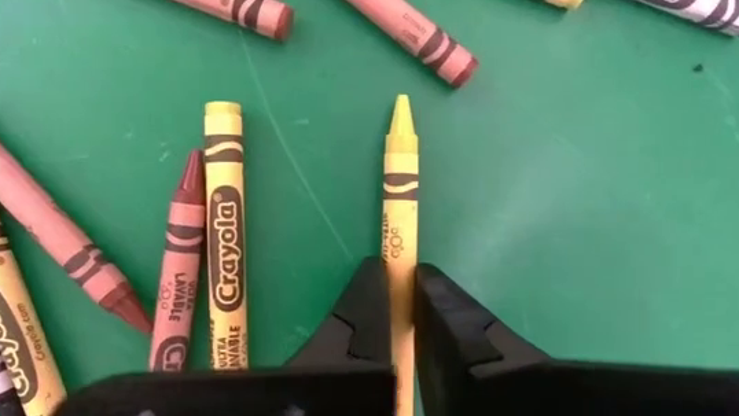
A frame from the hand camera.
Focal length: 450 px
In camera coordinates, the yellow crayon at x=400, y=194 has a depth of 11 cm.
The segment joining pixel x=695, y=345 and the yellow crayon at x=400, y=194 has a length of 9 cm.
Pixel x=543, y=332 is at a depth of 12 cm.
Pixel x=249, y=337 has a depth from the camera of 11 cm.
The picture puts pixel x=338, y=267 at a depth of 11 cm.
Judging by eye, pixel x=107, y=102 is 11 cm from the camera.
